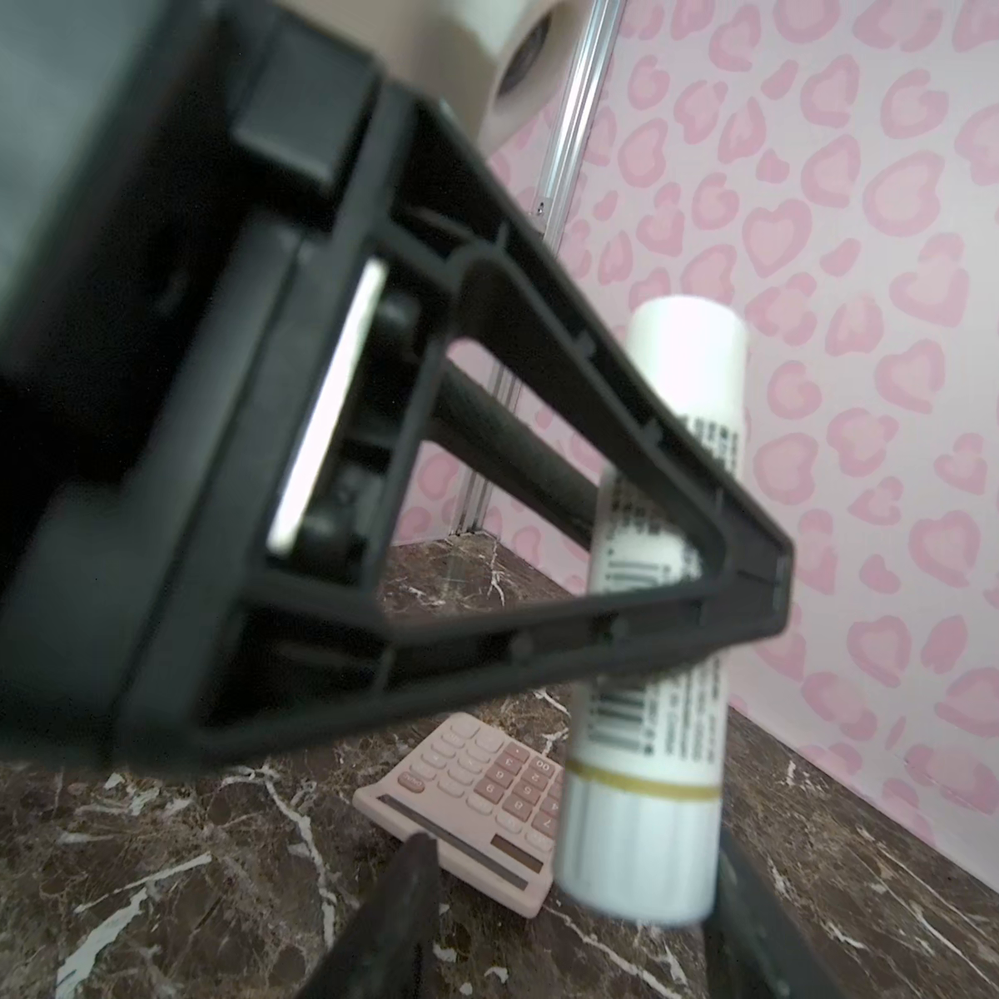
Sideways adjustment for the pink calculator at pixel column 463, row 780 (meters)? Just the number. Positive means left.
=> +0.066
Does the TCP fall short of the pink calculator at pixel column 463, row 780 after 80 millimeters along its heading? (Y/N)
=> Y
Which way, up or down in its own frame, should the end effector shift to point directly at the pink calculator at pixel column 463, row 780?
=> down
